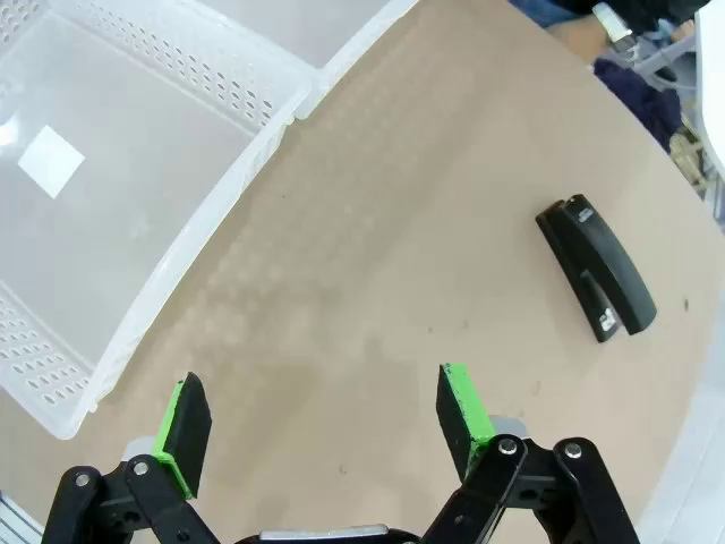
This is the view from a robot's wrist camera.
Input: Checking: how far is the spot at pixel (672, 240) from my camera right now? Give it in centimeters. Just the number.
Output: 34.3
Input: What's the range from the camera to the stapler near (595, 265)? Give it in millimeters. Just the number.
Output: 265
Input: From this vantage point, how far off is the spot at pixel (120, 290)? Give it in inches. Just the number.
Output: 8.7
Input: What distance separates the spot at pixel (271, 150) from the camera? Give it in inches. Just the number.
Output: 9.1
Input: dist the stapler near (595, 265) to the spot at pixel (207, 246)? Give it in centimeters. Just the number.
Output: 26.4
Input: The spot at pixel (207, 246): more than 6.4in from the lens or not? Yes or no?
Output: yes
